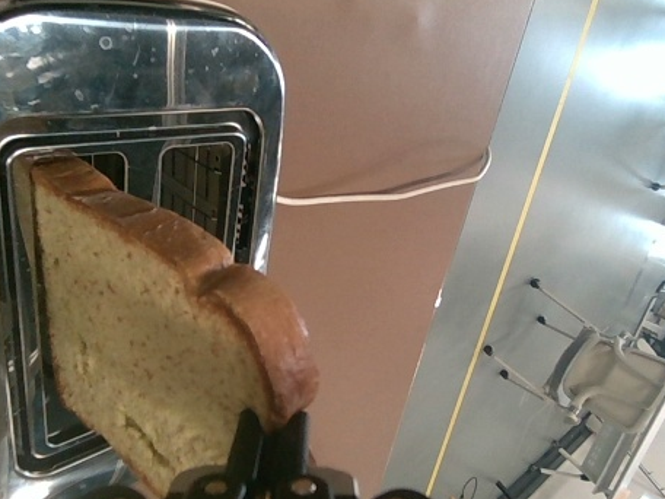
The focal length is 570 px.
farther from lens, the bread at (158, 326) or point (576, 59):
point (576, 59)
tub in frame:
no
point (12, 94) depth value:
18.3cm
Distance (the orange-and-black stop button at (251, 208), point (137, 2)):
not in the image
